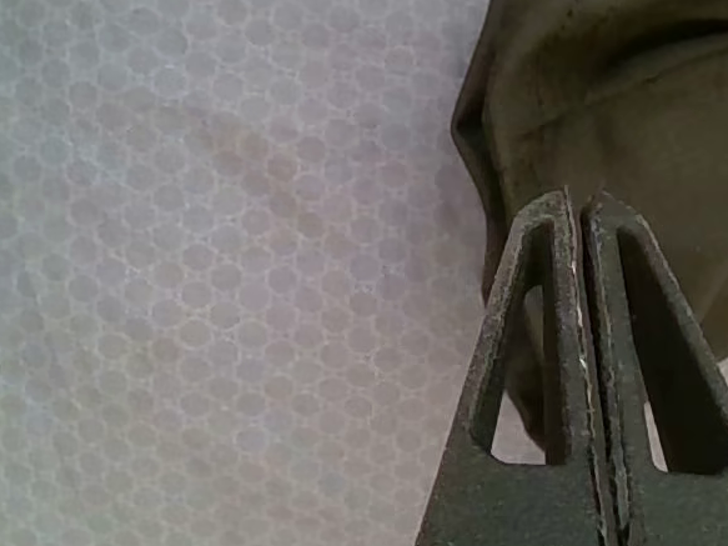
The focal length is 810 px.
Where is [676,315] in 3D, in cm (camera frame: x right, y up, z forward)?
(3.9, -0.5, 9.7)

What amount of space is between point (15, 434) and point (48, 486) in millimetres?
15

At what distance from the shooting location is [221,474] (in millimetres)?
212

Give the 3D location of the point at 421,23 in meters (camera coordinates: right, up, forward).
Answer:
(0.014, 0.059, 0.190)

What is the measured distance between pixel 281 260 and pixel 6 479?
90mm

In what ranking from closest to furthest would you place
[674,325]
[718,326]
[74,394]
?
[674,325] < [718,326] < [74,394]

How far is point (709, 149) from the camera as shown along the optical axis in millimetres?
160

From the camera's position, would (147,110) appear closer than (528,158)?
No

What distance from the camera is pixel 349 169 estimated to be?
0.636ft

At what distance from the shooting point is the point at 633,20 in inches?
5.71

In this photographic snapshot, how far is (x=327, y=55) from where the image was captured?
193 mm

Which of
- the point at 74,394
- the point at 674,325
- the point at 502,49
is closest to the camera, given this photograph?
the point at 674,325

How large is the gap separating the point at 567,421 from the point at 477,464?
0.45 inches

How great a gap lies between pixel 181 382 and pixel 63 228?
4.5 centimetres

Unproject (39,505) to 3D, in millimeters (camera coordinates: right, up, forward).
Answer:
(-80, -58, 221)

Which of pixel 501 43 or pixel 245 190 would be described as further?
pixel 245 190

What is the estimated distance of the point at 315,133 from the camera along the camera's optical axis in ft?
0.636

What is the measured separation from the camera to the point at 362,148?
0.193 meters

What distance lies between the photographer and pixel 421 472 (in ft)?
0.688

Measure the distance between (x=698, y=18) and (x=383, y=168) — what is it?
0.078 metres

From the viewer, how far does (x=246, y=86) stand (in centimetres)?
19.4

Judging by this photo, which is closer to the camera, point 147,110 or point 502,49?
point 502,49

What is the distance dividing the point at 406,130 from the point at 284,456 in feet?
0.282
